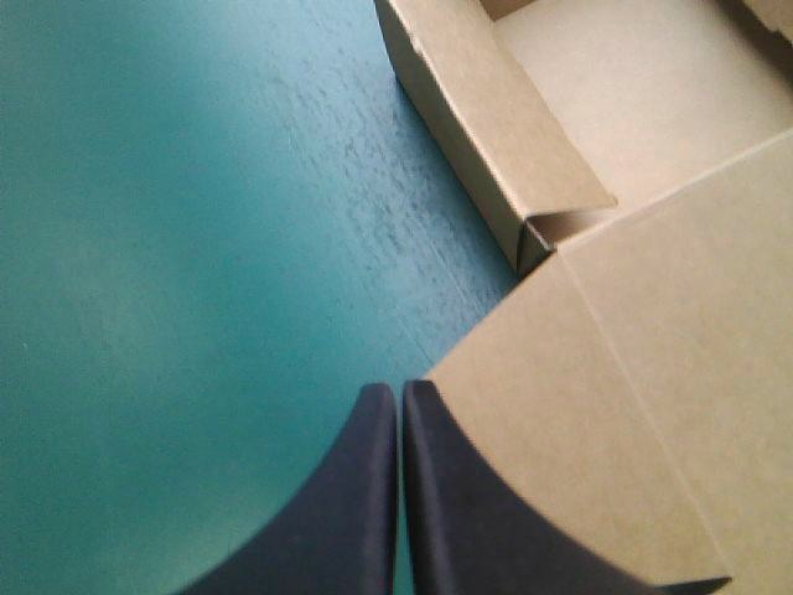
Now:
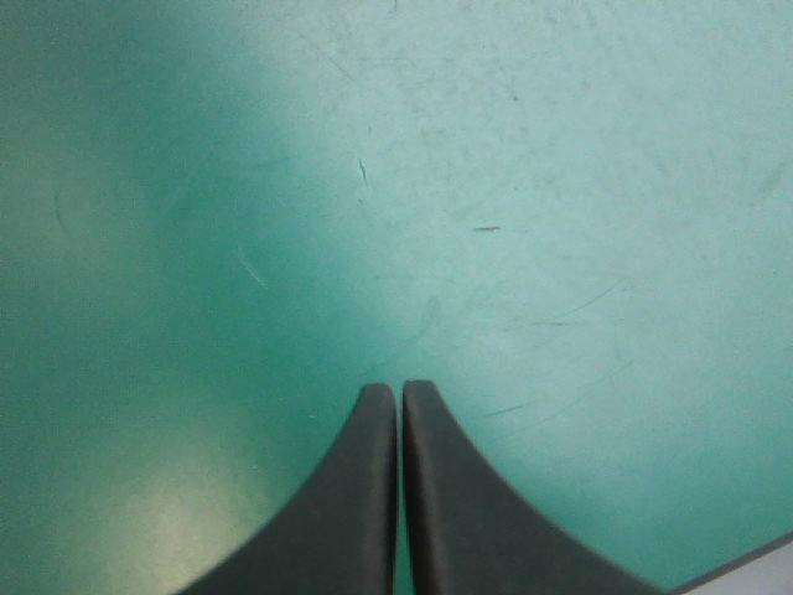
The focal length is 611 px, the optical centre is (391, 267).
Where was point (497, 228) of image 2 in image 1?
hidden
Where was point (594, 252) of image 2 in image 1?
hidden
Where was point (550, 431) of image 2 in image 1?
out of view
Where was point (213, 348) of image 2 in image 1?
out of view
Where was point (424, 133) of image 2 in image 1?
hidden
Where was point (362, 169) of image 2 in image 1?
hidden
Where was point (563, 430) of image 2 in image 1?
out of view
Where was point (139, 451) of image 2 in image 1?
out of view
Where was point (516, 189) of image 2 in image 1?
hidden
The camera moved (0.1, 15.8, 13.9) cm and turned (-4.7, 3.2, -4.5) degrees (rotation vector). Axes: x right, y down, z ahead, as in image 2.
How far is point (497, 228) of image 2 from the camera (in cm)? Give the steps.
Same point in image 1: hidden, so can't triangulate
Estimated depth ~ 23.5 cm
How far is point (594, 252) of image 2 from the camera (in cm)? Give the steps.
Same point in image 1: hidden, so can't triangulate
Estimated depth ~ 22.8 cm
